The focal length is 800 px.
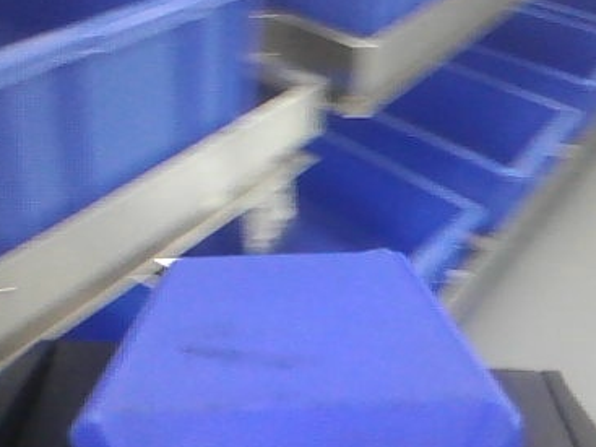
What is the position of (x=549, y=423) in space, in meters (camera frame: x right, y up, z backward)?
(0.031, -0.024, -0.099)

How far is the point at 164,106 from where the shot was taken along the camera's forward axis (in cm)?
73.6

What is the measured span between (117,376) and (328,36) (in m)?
0.971

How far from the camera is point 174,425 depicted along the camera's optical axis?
0.080 metres

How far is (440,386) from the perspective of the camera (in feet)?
0.276

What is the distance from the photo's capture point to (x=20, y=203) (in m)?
0.639

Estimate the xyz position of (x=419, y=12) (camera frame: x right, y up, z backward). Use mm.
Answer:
(164, 285, -1096)

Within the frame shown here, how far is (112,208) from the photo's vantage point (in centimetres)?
70.6

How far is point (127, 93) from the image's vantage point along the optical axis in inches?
27.21

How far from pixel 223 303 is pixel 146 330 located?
11mm

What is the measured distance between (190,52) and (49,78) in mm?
155

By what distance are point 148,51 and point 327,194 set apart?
0.824 meters

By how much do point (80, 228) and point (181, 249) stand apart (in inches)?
4.00

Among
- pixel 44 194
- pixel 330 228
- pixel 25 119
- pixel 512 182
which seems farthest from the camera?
pixel 512 182

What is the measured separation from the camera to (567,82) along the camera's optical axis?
1.942 m

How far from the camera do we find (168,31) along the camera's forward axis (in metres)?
0.701

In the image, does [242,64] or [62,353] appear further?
[242,64]

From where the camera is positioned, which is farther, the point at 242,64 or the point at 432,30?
the point at 432,30

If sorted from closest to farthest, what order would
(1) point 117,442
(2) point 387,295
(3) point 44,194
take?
(1) point 117,442, (2) point 387,295, (3) point 44,194

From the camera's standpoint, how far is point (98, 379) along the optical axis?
0.348 feet

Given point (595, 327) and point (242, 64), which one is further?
point (595, 327)

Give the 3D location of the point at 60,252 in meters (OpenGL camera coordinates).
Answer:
(-0.201, -0.025, -0.677)

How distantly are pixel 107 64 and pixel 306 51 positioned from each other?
1.447 ft
